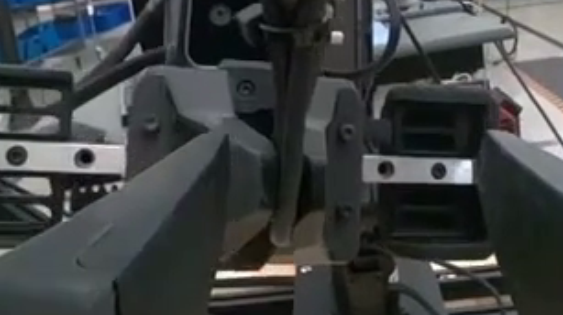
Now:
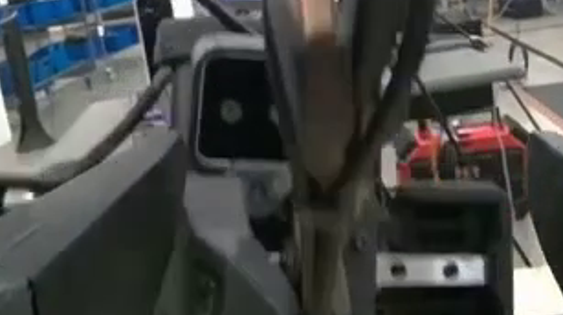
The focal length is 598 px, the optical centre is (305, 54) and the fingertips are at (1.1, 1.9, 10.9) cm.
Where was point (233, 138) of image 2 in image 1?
[222, 42]
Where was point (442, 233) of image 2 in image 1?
[431, 138]
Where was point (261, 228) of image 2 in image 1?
[247, 116]
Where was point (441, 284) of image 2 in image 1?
[429, 182]
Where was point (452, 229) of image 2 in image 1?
[440, 134]
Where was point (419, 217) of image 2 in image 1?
[408, 123]
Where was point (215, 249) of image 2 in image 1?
[199, 124]
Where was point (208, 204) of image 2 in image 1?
[194, 91]
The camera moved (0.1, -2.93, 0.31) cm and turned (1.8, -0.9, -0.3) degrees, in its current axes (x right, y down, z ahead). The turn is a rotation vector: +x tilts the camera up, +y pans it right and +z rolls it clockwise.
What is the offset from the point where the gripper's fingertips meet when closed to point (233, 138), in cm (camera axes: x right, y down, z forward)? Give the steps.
Match in image 1: (222, 42)
Lens distortion: small
With the camera's turn undone = (222, 42) rotated by (-1.8, 0.9, 0.3) degrees = (232, 60)
Shift in y = 60 − 138 = -78 px
Pixels from centre = 60 − 54 = 6 px
Depth = (focal length × move down − pixels from centre × move ahead) / shift = (598 × (-2.93) − 6 × 0.31) / (-78) = (-1752.14 − 1.86) / (-78) = -1754 / (-78) = 22.5 cm
Right of the camera = (x − centre x) × depth / focal length = (233 − 305) × 22.5 / 598 = -2.7 cm
Down from the camera = (y − centre y) × depth / focal length = (138 − 54) × 22.5 / 598 = 3.2 cm
From the fingertips = (right, down, depth) − fingertips = (-2.7, 3.2, 22.5) − (1.1, 1.9, 10.9) = (-3.8, 1.3, 11.6) cm
Would closing now pinch that exact spot? no
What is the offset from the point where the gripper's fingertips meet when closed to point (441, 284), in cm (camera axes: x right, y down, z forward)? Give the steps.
Match in image 1: (429, 182)
Lens distortion: small
With the camera's turn undone = (429, 182) rotated by (-1.8, 0.9, 0.3) degrees = (439, 203)
Shift in y = 203 − 284 = -81 px
Pixels from centre = 203 − 54 = 149 px
Depth = (focal length × move down − pixels from centre × move ahead) / shift = (598 × (-2.93) − 149 × 0.31) / (-81) = (-1752.14 − 46.19) / (-81) = -1798.33 / (-81) = 22.2 cm
Right of the camera = (x − centre x) × depth / focal length = (441 − 305) × 22.2 / 598 = 5.0 cm
Down from the camera = (y − centre y) × depth / focal length = (284 − 54) × 22.2 / 598 = 8.5 cm
From the fingertips = (right, down, depth) − fingertips = (5.0, 8.5, 22.2) − (1.1, 1.9, 10.9) = (3.9, 6.6, 11.3) cm
Would closing now pinch that exact spot? no
